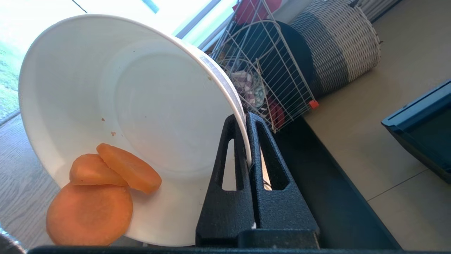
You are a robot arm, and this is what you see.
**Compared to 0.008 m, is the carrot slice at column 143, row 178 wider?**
Yes.

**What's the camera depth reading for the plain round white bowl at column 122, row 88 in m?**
0.160

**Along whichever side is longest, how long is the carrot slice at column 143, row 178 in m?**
0.049

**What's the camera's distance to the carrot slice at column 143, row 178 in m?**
0.164

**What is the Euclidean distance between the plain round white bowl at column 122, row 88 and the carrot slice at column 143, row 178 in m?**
0.066

